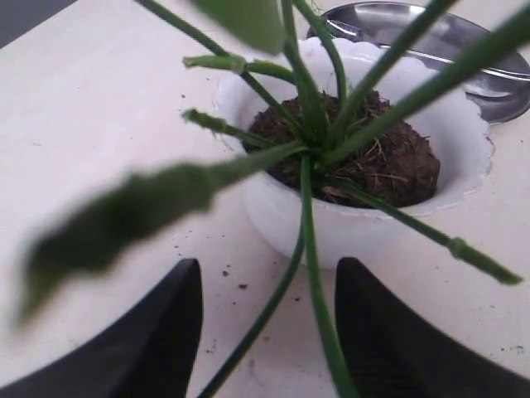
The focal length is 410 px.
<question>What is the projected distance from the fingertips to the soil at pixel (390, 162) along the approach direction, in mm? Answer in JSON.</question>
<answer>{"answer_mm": 86}</answer>
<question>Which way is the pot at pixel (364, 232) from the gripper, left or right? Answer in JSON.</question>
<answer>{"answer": "right"}</answer>
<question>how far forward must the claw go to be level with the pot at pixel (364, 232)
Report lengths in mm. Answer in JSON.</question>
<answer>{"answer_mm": 49}</answer>
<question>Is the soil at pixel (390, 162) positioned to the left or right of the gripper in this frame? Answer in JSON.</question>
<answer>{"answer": "right"}</answer>
